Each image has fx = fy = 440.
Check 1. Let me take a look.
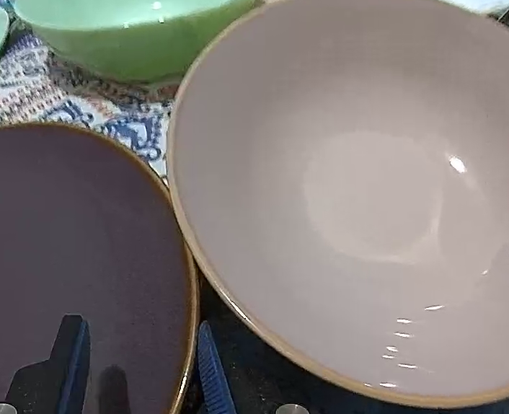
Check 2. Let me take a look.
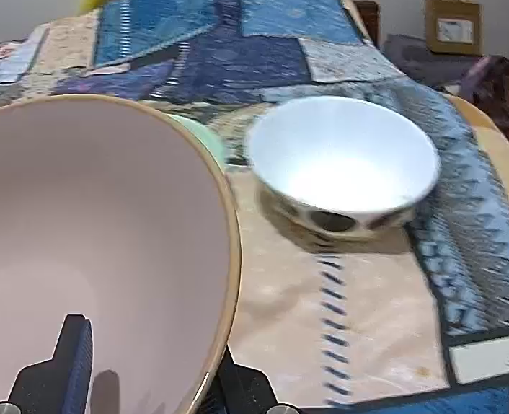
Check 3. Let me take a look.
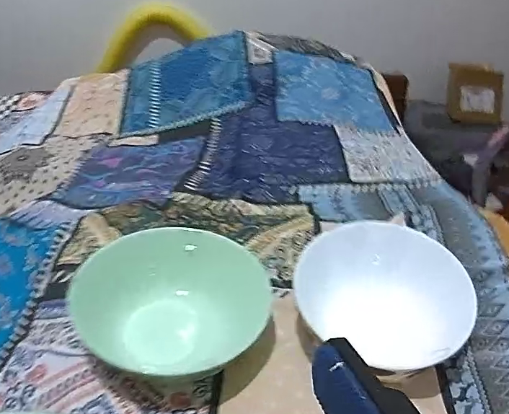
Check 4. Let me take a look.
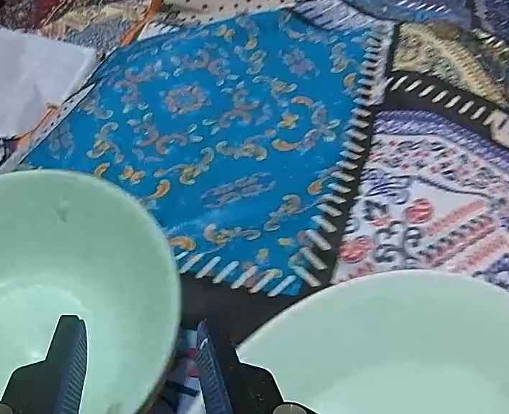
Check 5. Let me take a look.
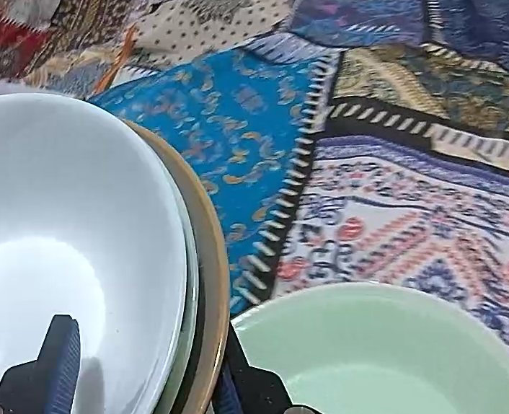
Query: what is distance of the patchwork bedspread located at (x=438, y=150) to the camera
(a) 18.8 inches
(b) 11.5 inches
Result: (b)
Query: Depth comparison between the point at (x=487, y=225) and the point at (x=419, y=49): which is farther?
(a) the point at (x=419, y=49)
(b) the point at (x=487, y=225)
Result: (a)
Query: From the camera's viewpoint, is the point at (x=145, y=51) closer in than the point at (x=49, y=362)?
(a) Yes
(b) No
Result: (b)
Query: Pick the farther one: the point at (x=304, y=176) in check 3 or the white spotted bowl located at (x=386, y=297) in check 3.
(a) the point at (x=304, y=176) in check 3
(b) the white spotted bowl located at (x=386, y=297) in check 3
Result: (a)
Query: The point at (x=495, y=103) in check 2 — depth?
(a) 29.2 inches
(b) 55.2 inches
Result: (b)
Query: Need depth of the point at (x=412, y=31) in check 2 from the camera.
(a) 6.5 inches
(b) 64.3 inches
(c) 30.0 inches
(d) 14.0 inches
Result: (b)
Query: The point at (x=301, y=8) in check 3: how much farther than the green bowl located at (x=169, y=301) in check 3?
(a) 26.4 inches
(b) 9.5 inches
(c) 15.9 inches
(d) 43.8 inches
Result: (d)
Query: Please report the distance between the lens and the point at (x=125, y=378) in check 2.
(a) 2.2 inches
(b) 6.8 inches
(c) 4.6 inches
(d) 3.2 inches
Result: (c)
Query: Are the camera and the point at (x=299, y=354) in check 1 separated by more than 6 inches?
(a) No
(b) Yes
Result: (a)
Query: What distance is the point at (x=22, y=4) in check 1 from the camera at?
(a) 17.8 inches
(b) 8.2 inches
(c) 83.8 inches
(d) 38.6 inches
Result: (b)
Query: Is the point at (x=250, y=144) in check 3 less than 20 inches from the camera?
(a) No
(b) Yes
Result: (a)
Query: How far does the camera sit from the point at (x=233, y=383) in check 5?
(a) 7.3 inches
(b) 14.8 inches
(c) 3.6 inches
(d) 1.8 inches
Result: (c)
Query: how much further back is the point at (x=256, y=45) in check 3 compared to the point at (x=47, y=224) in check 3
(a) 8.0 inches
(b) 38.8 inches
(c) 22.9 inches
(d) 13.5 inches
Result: (d)
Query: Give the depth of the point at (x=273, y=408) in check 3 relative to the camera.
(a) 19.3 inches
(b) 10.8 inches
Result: (b)
